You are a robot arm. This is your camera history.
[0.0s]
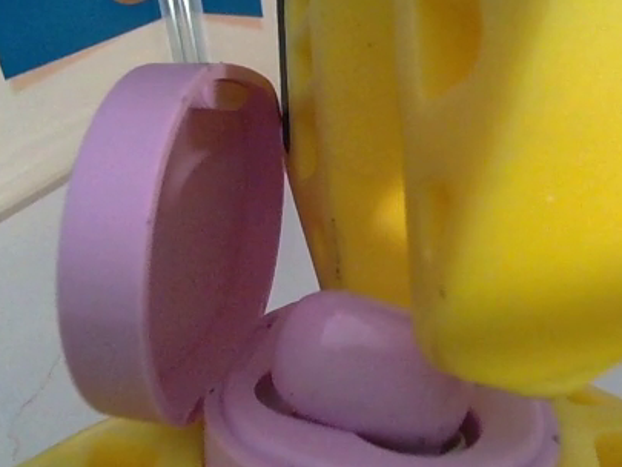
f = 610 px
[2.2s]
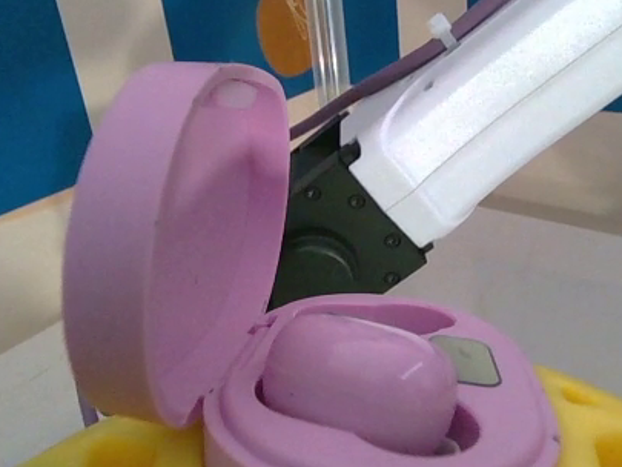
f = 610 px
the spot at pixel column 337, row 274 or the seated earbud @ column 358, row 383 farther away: the spot at pixel column 337, row 274
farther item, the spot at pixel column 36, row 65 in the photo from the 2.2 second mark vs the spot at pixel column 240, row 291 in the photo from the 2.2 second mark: the spot at pixel column 36, row 65 in the photo from the 2.2 second mark
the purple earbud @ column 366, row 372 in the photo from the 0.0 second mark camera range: 59 millimetres
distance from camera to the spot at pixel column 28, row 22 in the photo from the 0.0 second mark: 661 millimetres
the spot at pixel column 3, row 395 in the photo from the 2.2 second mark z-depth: 584 millimetres
